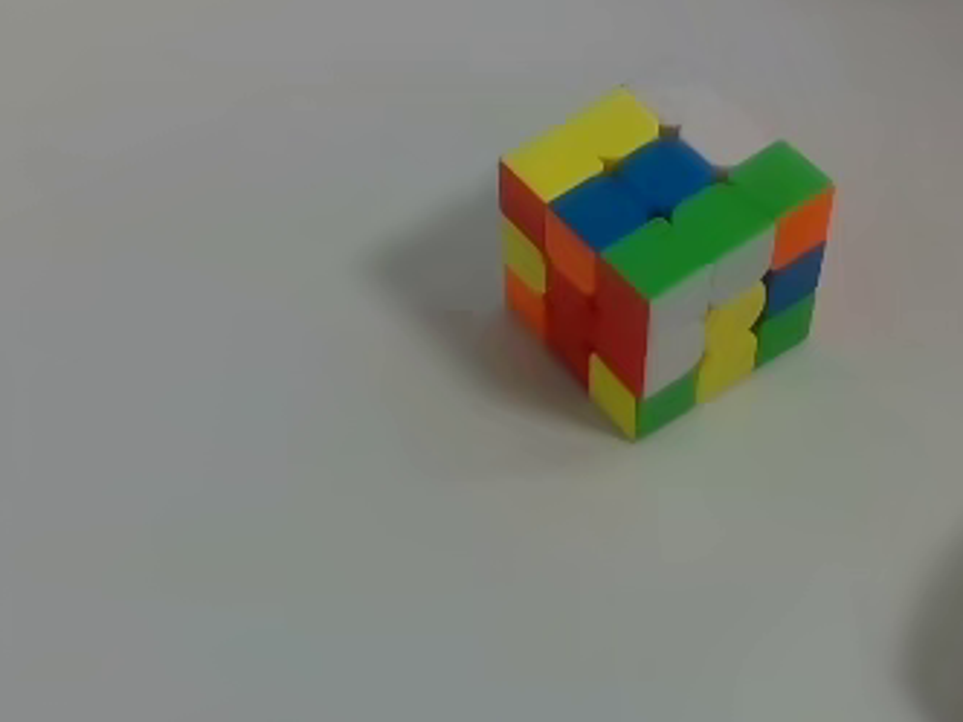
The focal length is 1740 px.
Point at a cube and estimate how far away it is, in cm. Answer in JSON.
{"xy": [662, 233], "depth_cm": 31.4}
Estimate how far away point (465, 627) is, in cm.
32.6
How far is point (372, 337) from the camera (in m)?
0.370
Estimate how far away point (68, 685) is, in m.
0.324
